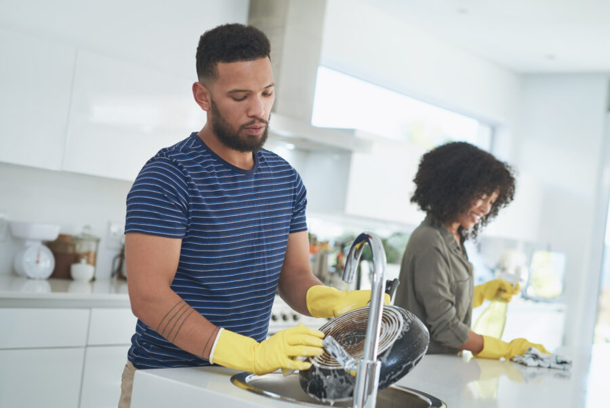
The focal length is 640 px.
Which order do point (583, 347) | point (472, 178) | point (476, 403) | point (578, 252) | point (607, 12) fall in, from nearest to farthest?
point (476, 403) < point (472, 178) < point (583, 347) < point (607, 12) < point (578, 252)

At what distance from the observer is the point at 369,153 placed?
3.92 metres

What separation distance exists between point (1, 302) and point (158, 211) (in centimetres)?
146

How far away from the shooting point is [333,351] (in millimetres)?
1025

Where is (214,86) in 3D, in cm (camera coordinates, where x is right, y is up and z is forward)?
(-19, 25, 136)

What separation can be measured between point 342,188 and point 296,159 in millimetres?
389

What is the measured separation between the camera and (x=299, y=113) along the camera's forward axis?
3625mm

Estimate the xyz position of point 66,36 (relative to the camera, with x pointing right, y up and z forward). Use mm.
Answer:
(-1102, 774, 2951)

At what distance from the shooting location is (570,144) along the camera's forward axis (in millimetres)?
5930

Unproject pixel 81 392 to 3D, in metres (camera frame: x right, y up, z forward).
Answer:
(-0.89, -0.75, 2.53)

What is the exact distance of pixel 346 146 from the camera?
364cm

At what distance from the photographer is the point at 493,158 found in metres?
2.15

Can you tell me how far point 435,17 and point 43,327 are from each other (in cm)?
349

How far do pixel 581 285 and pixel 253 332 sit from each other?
5.09 meters

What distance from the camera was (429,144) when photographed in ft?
17.7

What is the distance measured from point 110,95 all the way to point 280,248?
1.68 metres

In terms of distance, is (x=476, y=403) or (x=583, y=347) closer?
(x=476, y=403)

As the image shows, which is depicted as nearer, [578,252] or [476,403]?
[476,403]

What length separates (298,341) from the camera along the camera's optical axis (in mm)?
1072

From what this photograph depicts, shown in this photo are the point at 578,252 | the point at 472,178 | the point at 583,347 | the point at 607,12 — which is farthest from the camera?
the point at 578,252

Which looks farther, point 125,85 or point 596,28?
point 596,28

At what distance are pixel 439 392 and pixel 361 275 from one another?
271 centimetres

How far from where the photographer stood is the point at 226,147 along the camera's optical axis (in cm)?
138
